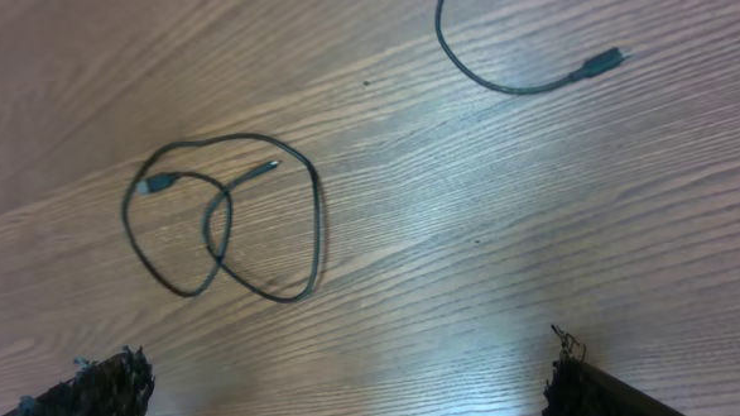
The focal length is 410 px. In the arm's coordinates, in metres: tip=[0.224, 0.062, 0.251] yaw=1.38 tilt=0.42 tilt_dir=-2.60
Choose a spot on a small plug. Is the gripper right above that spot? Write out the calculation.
Small plug: pixel (157, 182)
Going straight down, the gripper lands at: (444, 232)
Gap right in the image ≈ -0.294 m
Gap up in the image ≈ 0.039 m
Image right, in the arm's axes = (cos(yaw), sin(yaw)) = (cos(1.38), sin(1.38)) = (0.190, 0.982)
Image up, in the arm's axes = (-sin(yaw), cos(yaw)) = (-0.982, 0.190)
Move = gap right · image right + gap up · image up = -0.294 · (0.190, 0.982) + 0.039 · (-0.982, 0.190) = (-0.094, -0.281) m
New position = tip + move = (0.224, 0.062) + (-0.094, -0.281) = (0.130, -0.219) m
Distance to move = √((-0.094)² + (-0.281)²) = 0.296 m
Lined up (within 0.02 m)? 0.296 ≥ 0.02, so no
